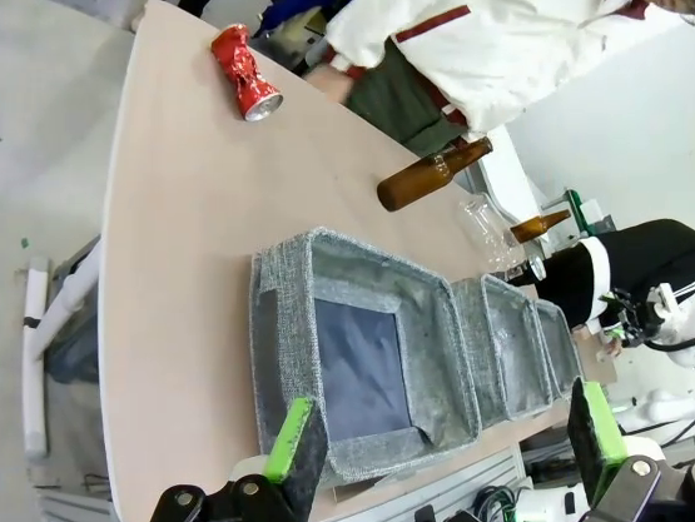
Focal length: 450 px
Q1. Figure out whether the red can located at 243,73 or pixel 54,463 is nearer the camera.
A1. the red can located at 243,73

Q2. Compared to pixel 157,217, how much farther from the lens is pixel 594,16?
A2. 30.1 centimetres

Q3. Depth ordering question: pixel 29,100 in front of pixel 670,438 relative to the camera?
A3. yep

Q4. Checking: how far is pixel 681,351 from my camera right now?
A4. 91.6 centimetres

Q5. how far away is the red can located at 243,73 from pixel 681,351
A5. 114.7 centimetres

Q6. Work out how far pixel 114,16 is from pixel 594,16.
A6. 173.6 centimetres

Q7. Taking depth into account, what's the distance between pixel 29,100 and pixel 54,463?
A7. 109.8 centimetres

